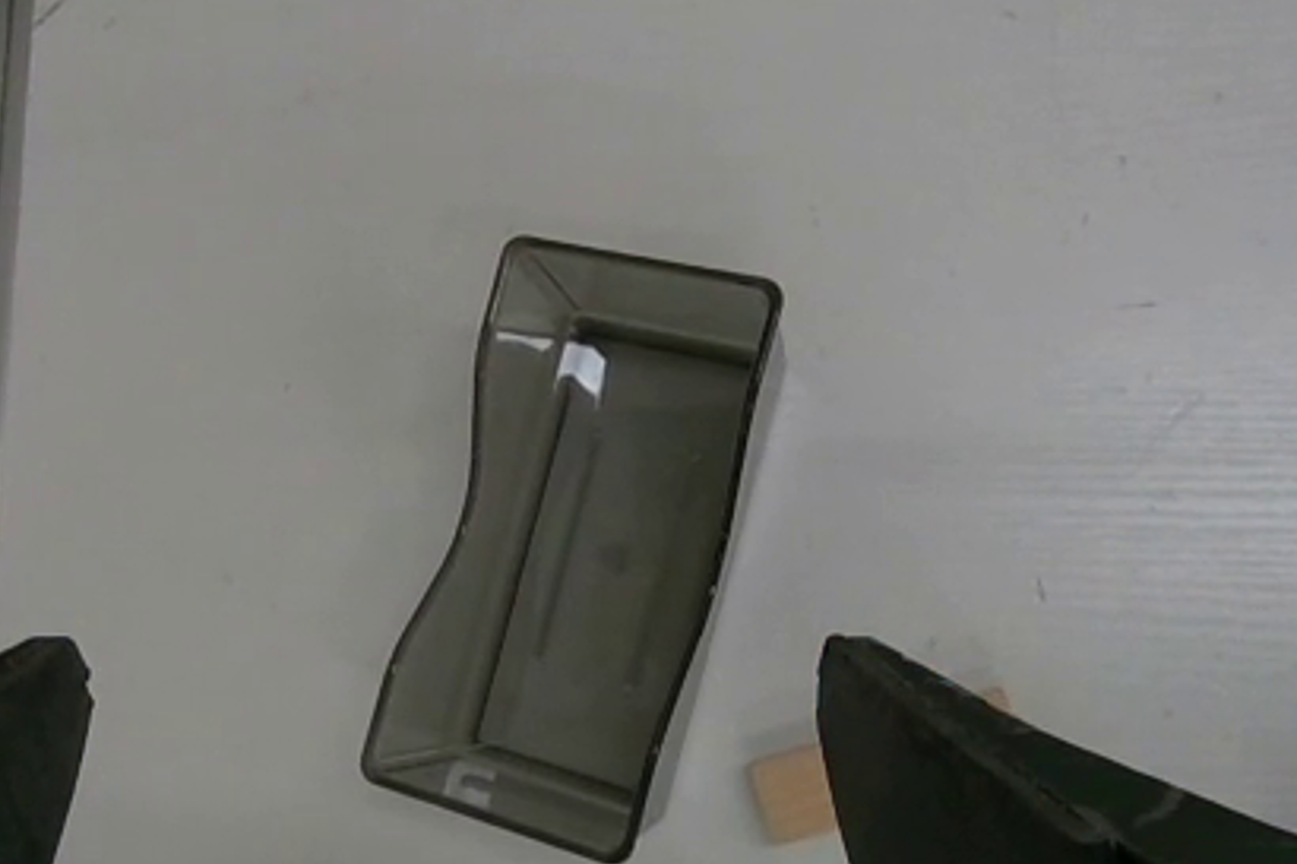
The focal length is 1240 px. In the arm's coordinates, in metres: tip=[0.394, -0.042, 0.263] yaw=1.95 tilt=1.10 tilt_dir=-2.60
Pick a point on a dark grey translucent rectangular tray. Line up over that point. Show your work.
Dark grey translucent rectangular tray: pixel (533, 685)
Where the gripper would land: (718, 716)
Offset right in the image ≈ -0.059 m
Offset up in the image ≈ 0.012 m
Image right, in the arm's axes = (cos(yaw), sin(yaw)) = (cos(1.95), sin(1.95)) = (-0.370, 0.929)
Image up, in the arm's axes = (-sin(yaw), cos(yaw)) = (-0.929, -0.370)
Move = offset right × image right + offset up × image up = -0.059 × (-0.370, 0.929) + 0.012 × (-0.929, -0.370) = (0.011, -0.059) m
Goal = tip + move = (0.394, -0.042) + (0.011, -0.059) = (0.405, -0.101) m
Length of the move = √(0.011² + (-0.059)²) = 0.060 m
Already lined up (within 0.02 m)? 0.060 ≥ 0.02, so no
